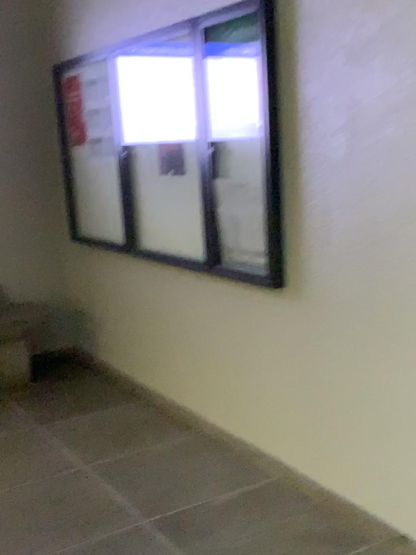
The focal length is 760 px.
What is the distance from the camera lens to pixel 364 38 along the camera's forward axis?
100 inches

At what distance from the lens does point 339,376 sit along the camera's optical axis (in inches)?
114

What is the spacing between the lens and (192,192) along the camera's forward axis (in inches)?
148

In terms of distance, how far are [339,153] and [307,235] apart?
0.38m

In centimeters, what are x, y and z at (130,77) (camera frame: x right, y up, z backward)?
(-41, 106, -417)

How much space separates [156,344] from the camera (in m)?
4.37

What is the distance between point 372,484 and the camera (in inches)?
110

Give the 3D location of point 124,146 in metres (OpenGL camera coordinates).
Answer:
(-0.47, 0.74, -4.38)

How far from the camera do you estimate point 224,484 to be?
3295 mm

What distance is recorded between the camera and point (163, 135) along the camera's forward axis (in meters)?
3.92

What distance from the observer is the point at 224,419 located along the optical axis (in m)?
3.77

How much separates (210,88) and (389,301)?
1.38 m

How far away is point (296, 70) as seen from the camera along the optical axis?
290 centimetres

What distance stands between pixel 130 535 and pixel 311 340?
1031mm

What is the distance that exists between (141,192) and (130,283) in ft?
1.98

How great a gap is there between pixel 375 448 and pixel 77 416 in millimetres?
2043

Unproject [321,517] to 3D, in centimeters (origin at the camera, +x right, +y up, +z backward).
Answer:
(44, -94, -294)
